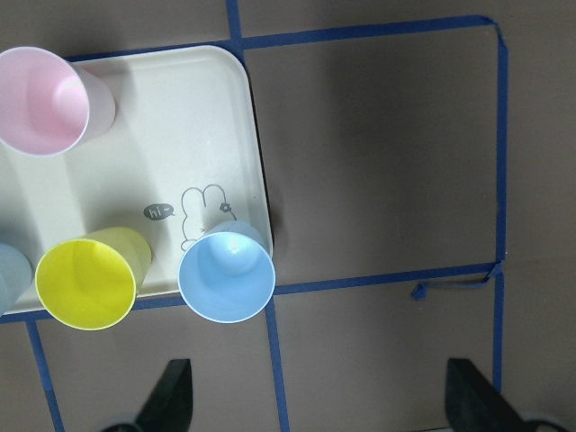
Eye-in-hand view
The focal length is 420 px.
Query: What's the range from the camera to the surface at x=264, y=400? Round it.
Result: roughly 45 centimetres
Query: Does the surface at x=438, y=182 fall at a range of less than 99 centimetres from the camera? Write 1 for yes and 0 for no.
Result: 1
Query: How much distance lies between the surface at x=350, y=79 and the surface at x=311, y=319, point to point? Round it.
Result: roughly 24 centimetres
